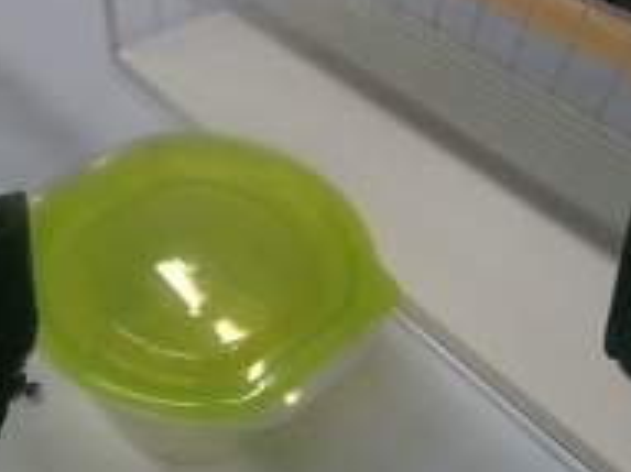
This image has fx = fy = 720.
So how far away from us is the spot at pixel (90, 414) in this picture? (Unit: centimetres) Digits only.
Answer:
23.7
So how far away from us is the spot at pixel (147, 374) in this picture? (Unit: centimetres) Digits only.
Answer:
18.5
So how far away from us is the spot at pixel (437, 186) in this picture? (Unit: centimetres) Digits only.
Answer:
31.1
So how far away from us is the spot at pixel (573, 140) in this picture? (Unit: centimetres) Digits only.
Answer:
34.3
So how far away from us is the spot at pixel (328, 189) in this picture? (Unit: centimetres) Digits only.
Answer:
23.2
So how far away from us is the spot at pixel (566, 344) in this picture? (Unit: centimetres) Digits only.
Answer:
26.2
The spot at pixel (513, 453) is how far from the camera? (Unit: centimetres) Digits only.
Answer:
24.7
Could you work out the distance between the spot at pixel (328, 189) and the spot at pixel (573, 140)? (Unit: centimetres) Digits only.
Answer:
16.2
